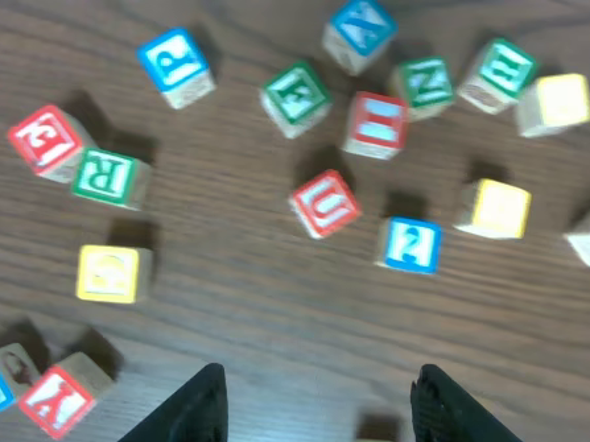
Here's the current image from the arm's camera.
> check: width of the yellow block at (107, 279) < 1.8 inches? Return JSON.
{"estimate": true}
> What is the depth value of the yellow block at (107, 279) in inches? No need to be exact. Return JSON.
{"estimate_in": 9}
